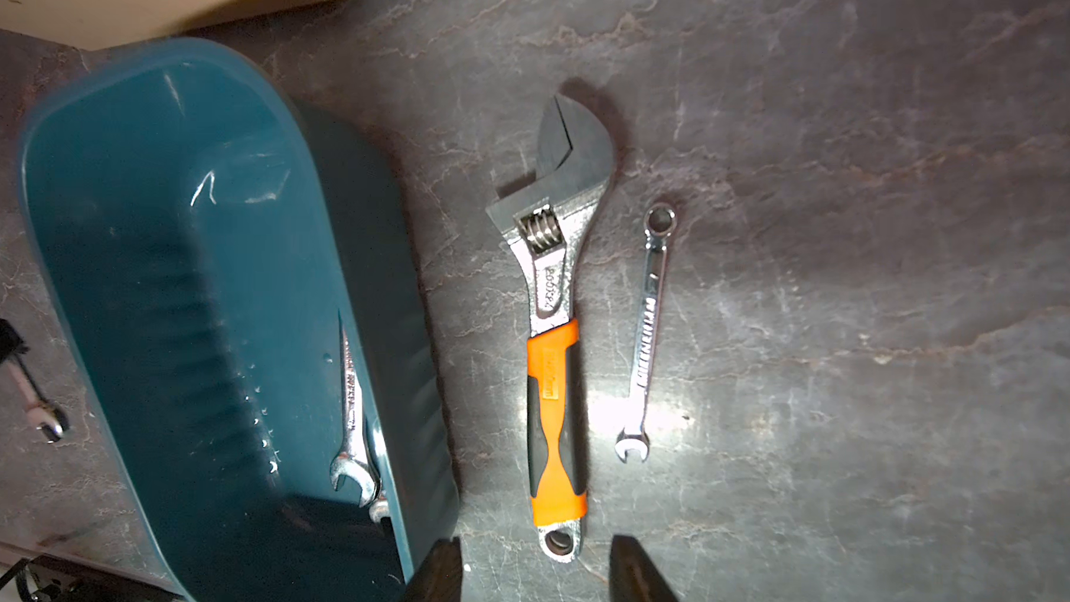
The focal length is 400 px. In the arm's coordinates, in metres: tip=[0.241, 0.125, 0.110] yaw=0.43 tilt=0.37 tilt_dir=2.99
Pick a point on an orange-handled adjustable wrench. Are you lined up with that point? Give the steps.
Orange-handled adjustable wrench: pixel (553, 388)
Where the gripper would land: (600, 395)
Offset right in the picture ≈ -0.020 m
Offset up in the picture ≈ 0.007 m
Picture right, in the arm's axes = (cos(yaw), sin(yaw)) = (cos(0.43), sin(0.43)) = (0.909, 0.417)
Picture up, in the arm's axes = (-sin(yaw), cos(yaw)) = (-0.417, 0.909)
Move = offset right · picture right + offset up · picture up = -0.020 · (0.909, 0.417) + 0.007 · (-0.417, 0.909) = (-0.021, -0.002) m
Goal = tip + move = (0.241, 0.125) + (-0.021, -0.002) = (0.220, 0.123) m
Length of the move = √((-0.021)² + (-0.002)²) = 0.021 m
Lined up (within 0.02 m)? 0.021 ≥ 0.02, so no
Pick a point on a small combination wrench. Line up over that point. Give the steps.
Small combination wrench: pixel (649, 332)
Where the gripper would land: (600, 395)
Offset right in the picture ≈ 0.020 m
Offset up in the picture ≈ 0.031 m
Picture right, in the arm's axes = (cos(yaw), sin(yaw)) = (cos(0.43), sin(0.43)) = (0.909, 0.417)
Picture up, in the arm's axes = (-sin(yaw), cos(yaw)) = (-0.417, 0.909)
Move = offset right · picture right + offset up · picture up = 0.020 · (0.909, 0.417) + 0.031 · (-0.417, 0.909) = (0.005, 0.037) m
Goal = tip + move = (0.241, 0.125) + (0.005, 0.037) = (0.246, 0.162) m
Length of the move = √(0.005² + 0.037²) = 0.037 m
Lined up before the move (within 0.02 m)? 0.037 ≥ 0.02, so no
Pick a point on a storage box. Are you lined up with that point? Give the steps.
Storage box: pixel (155, 247)
Where the gripper would land: (600, 395)
Offset right in the picture ≈ -0.234 m
Offset up in the picture ≈ 0.062 m
Picture right, in the arm's axes = (cos(yaw), sin(yaw)) = (cos(0.43), sin(0.43)) = (0.909, 0.417)
Picture up, in the arm's axes = (-sin(yaw), cos(yaw)) = (-0.417, 0.909)
Move = offset right · picture right + offset up · picture up = -0.234 · (0.909, 0.417) + 0.062 · (-0.417, 0.909) = (-0.239, -0.041) m
Goal = tip + move = (0.241, 0.125) + (-0.239, -0.041) = (0.002, 0.084) m
Length of the move = √((-0.239)² + (-0.041)²) = 0.242 m
Lined up (within 0.02 m)? 0.242 ≥ 0.02, so no
